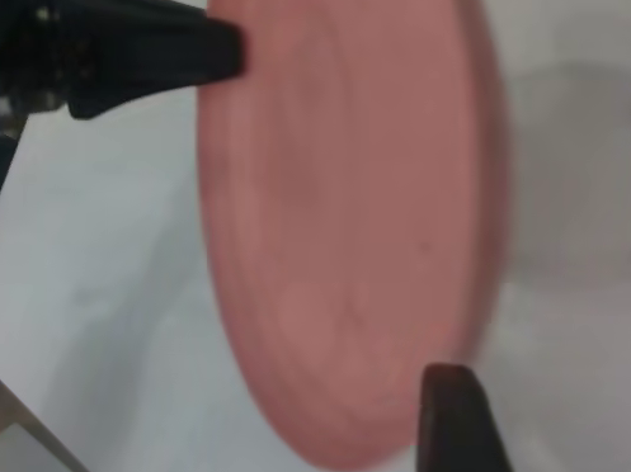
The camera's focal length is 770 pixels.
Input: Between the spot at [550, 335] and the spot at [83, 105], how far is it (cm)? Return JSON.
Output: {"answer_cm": 23.9}
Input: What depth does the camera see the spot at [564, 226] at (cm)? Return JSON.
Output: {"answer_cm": 38.1}
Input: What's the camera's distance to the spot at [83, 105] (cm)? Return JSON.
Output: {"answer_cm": 34.0}
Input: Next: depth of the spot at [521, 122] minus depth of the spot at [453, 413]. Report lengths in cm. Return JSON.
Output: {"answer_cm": 30.6}
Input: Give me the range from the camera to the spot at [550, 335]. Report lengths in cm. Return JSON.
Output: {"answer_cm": 37.0}
